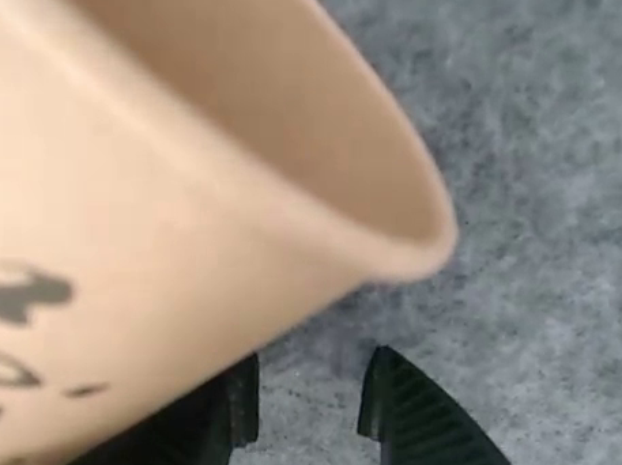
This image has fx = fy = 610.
How far is the spot at pixel x=255, y=369 from where the picture was taken? Roughly is fine. Tell me briefly.
About 12 cm from the camera.
From where this photo was taken, how far away is the spot at pixel x=245, y=390? Roughly is fine. Tell me briefly.
About 11 cm.
How much distance lies between the spot at pixel x=245, y=390 and the spot at pixel x=555, y=71, point to point? Roughly is fine. Tell me briefly.
Best guess: 8 cm.
Tell me the distance between the camera and the spot at pixel x=560, y=331. Roughly is fine. Answer in a sentence.
I'd say 12 cm.
Estimate the distance between the camera and the spot at pixel x=415, y=79. Roughly is fine. Tell me briefly.
11 cm.
What depth does the camera see the spot at pixel x=418, y=127 at? Roughly is fine. Answer in a sentence.
I'd estimate 11 cm.
how far away is the spot at pixel x=534, y=80 from the camera in this shot
Roughly is fine. Answer in a sentence.
I'd say 11 cm.
Report the depth value at the spot at pixel x=555, y=71. Roughly is fine. Answer in a sentence.
It's about 11 cm away.
